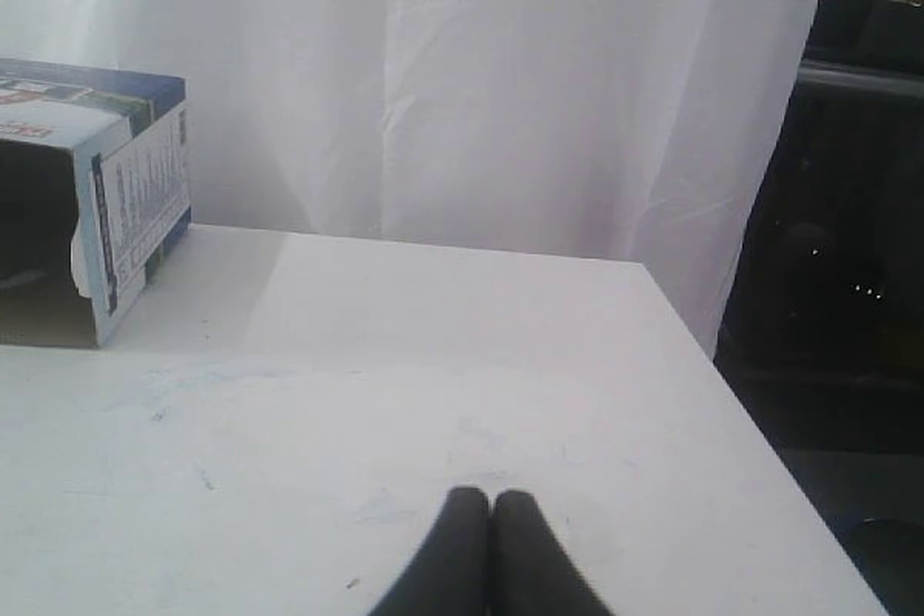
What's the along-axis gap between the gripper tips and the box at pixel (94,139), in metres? 0.378 metres.
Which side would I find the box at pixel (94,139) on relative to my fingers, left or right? Left.
